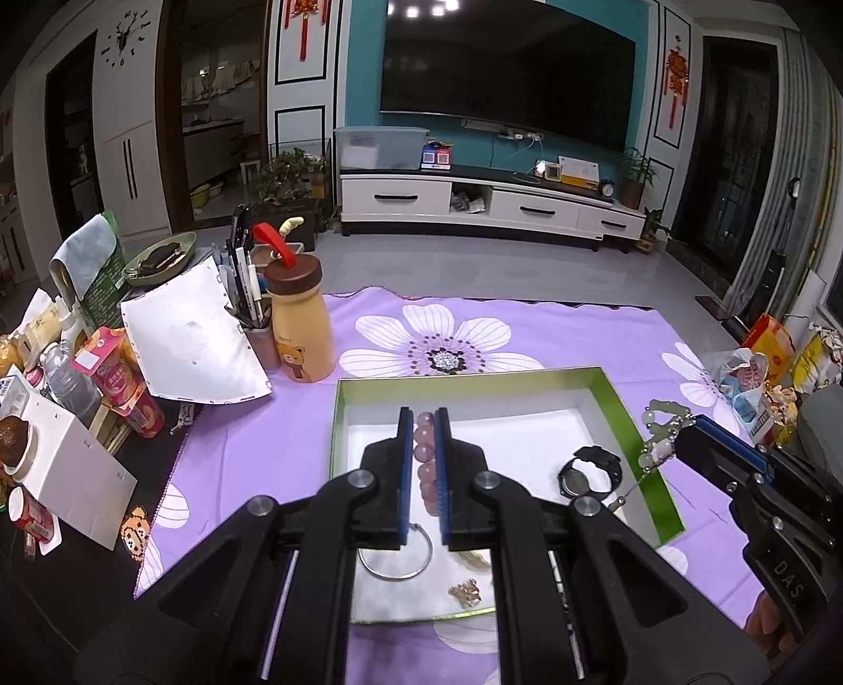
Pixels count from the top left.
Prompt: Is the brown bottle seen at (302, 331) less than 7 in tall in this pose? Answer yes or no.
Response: Yes

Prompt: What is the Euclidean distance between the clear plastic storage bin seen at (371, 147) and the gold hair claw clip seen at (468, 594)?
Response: 70.3 in

